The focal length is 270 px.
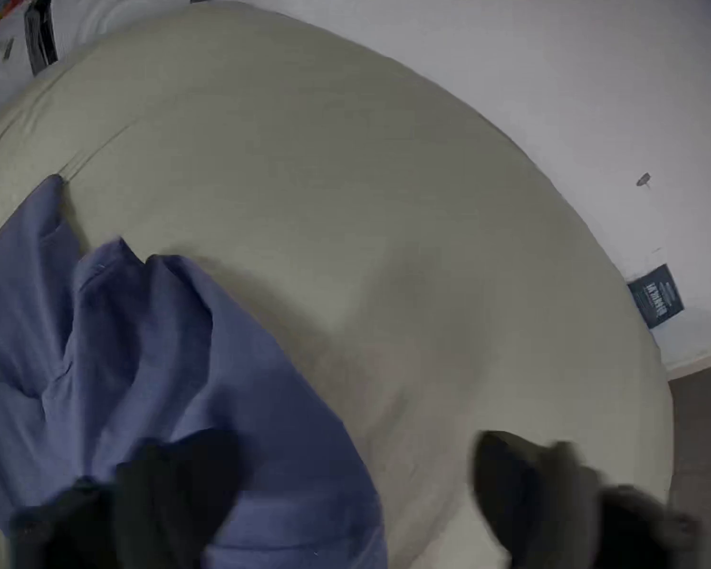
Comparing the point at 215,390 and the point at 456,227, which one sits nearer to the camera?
the point at 215,390

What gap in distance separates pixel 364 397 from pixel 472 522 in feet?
0.447

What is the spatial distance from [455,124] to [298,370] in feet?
1.432

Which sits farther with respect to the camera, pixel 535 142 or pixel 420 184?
pixel 535 142

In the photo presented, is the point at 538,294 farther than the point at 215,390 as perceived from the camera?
Yes

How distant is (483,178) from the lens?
32.1 cm

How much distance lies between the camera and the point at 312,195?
213mm

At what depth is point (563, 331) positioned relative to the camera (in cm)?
24.9

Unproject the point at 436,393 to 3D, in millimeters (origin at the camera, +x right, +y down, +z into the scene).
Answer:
(57, 76, 173)

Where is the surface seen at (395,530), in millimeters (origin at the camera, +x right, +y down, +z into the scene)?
(26, 158, 124)

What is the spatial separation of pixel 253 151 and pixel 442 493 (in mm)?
314

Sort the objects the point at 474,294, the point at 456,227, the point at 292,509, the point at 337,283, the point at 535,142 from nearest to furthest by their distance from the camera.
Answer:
the point at 292,509 < the point at 337,283 < the point at 474,294 < the point at 456,227 < the point at 535,142

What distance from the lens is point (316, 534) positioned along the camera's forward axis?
0.110 metres

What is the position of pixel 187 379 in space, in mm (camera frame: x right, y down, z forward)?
(-98, 52, 130)

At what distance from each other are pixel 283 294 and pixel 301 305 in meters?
0.014

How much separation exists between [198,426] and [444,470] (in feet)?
0.529

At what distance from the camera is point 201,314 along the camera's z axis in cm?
14.8

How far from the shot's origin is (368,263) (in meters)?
0.200

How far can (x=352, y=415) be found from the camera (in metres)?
0.152

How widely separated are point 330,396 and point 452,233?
18.5cm

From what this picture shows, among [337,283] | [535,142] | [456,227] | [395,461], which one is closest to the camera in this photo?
[395,461]

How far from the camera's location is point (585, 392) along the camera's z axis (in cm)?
22.3

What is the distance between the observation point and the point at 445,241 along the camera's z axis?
23.7cm
